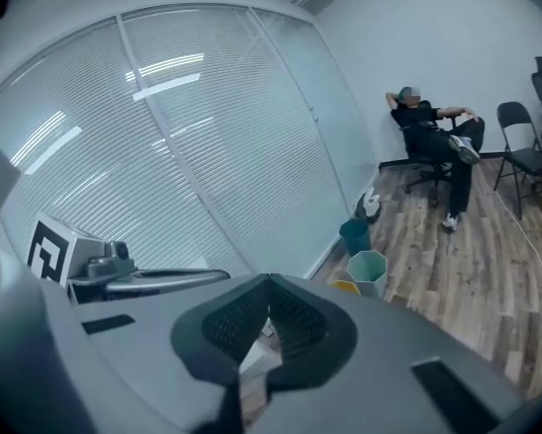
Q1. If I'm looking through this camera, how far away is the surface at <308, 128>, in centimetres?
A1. roughly 109.5 cm

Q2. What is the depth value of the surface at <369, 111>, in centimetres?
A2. roughly 155.7 cm

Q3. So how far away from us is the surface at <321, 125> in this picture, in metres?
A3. roughly 1.169 m

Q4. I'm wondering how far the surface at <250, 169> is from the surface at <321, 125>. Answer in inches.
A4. roughly 32.5 in

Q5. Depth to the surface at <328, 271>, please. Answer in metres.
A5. roughly 1.195 m

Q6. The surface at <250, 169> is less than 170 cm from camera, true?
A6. yes

